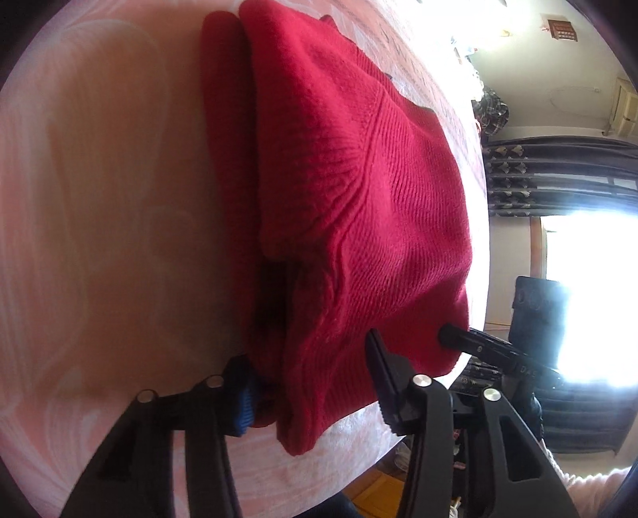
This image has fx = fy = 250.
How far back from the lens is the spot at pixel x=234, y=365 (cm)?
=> about 8.6 cm
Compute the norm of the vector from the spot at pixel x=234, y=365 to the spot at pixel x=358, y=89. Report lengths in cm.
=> about 14.7 cm
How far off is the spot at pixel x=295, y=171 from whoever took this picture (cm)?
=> about 7.5 cm
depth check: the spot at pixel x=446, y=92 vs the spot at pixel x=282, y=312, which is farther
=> the spot at pixel x=446, y=92
